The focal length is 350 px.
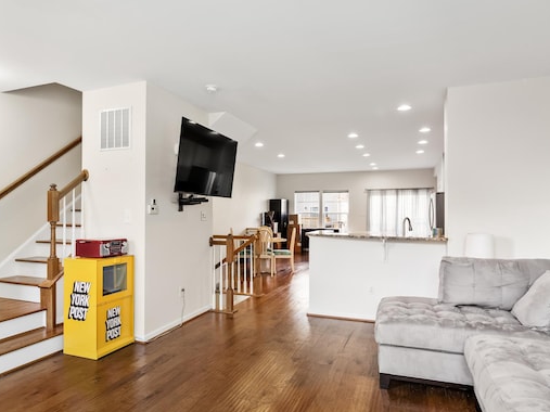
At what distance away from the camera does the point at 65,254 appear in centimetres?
354

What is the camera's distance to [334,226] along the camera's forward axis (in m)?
10.7

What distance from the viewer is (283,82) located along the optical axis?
343 cm

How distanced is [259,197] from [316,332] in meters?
6.56

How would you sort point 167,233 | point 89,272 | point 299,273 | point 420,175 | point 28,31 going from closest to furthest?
point 28,31 < point 89,272 < point 167,233 < point 299,273 < point 420,175

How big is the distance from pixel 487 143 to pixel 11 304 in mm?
4898

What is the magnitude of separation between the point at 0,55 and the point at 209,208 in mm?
2486

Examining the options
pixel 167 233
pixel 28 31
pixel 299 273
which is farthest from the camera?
pixel 299 273

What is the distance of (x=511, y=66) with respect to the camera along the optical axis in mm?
3091

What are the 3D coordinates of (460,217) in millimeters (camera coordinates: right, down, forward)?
(1854, 117, 3554)

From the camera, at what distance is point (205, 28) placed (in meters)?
2.43

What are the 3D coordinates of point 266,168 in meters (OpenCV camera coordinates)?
(-0.25, -1.04, 9.87)

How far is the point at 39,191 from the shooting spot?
4.22m

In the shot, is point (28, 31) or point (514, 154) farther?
point (514, 154)

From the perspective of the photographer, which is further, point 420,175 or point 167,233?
point 420,175

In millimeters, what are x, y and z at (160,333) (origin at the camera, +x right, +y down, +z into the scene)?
(-1171, 1300, 3527)

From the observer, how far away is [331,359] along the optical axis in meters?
3.00

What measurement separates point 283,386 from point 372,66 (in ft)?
8.77

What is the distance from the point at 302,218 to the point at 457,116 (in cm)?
770

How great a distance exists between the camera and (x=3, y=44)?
2649 millimetres

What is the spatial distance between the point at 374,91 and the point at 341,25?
1425 millimetres

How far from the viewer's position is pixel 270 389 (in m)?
2.46

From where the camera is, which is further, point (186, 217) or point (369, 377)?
point (186, 217)
